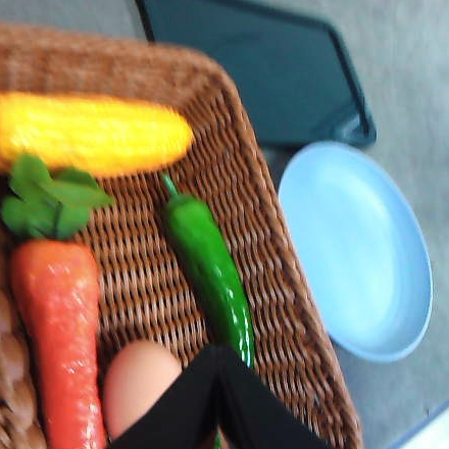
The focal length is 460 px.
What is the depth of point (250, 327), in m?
0.298
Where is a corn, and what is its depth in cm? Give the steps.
Position in the image: (104, 136)
Edges: (79, 169), (82, 95)
Size in pixels = √((82 − 79)² + (169 − 95)²) = 74 px
Physical size ≈ 4.2 cm
Distance = focal length × physical size / size in pixels = 460 × 4.2 / 74 = 26.1 cm
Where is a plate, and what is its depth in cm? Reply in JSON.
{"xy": [358, 241], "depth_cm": 46.0}
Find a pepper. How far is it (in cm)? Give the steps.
Position in the image: (191, 226)
Edges: (189, 279), (232, 260)
Size in pixels = √((232 − 189)² + (279 − 260)²) = 47 px
Physical size ≈ 3.1 cm
Distance = focal length × physical size / size in pixels = 460 × 3.1 / 47 = 30.3 cm
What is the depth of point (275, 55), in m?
0.472
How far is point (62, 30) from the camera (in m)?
0.337
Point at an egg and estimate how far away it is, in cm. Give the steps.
Position in the image: (143, 370)
Edges: (104, 410), (166, 348)
Size in pixels = √((166 − 104)² + (410 − 348)²) = 88 px
Physical size ≈ 4.4 cm
Distance = focal length × physical size / size in pixels = 460 × 4.4 / 88 = 23.0 cm
